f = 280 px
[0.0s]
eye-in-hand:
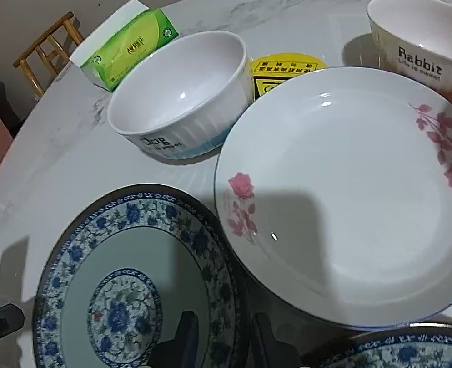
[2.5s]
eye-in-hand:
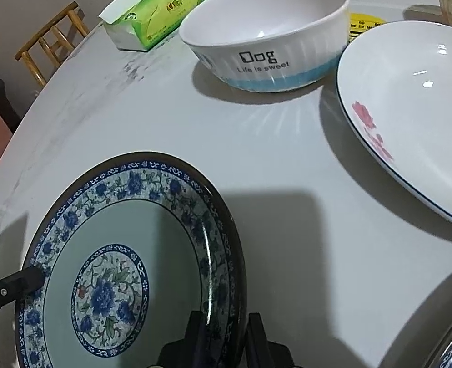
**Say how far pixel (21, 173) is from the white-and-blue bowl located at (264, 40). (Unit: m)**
0.379 m.

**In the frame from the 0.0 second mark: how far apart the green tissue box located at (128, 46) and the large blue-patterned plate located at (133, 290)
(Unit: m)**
0.321 m.

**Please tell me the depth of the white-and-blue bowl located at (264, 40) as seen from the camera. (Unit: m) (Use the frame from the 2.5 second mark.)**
0.130 m.

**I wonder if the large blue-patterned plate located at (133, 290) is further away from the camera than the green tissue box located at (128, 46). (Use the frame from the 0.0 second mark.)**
No.

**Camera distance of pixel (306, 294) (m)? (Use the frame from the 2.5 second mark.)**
0.118 m.

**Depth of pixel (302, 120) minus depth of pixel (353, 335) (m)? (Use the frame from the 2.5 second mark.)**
0.071 m.

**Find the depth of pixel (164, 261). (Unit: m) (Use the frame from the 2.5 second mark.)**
0.149 m.

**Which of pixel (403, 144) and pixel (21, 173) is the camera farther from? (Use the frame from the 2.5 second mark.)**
Pixel (21, 173).

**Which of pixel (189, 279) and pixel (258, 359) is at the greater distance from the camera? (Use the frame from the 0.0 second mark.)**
Pixel (189, 279).

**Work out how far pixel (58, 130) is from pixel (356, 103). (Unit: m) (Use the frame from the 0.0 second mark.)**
0.415 m.

